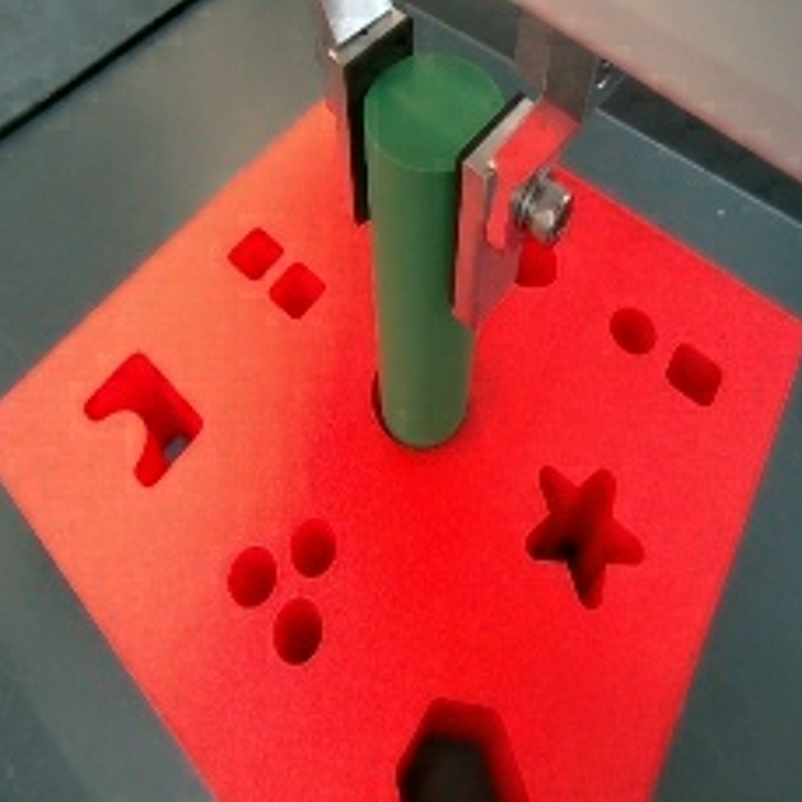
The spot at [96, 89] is zero centimetres above the table.
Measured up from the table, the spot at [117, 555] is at five centimetres.
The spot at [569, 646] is five centimetres above the table.
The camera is twenty-two centimetres above the table.
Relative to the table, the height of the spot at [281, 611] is five centimetres.
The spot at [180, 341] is five centimetres above the table.
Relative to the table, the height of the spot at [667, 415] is five centimetres.
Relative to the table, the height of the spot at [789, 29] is eighteen centimetres.
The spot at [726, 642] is zero centimetres above the table.
